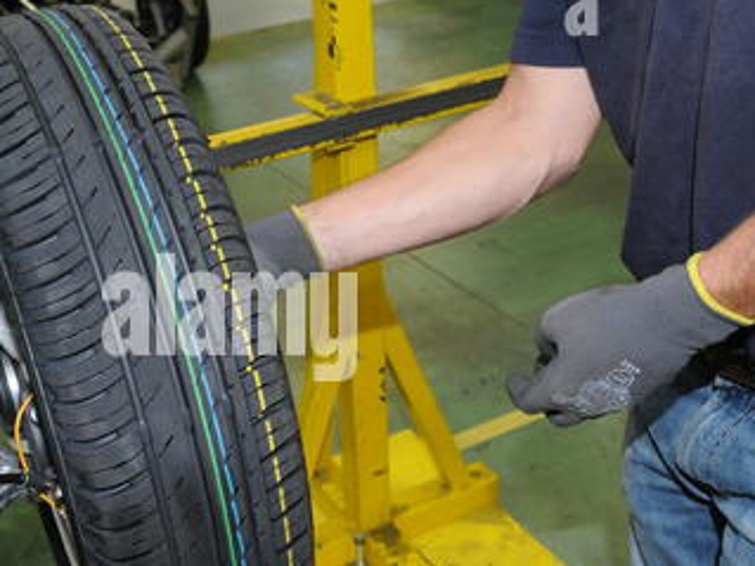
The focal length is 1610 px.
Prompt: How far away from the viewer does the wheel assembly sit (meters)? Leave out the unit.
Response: 1.25

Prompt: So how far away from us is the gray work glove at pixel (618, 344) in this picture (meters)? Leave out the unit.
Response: 1.37

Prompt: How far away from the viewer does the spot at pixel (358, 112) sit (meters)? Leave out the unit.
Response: 1.85

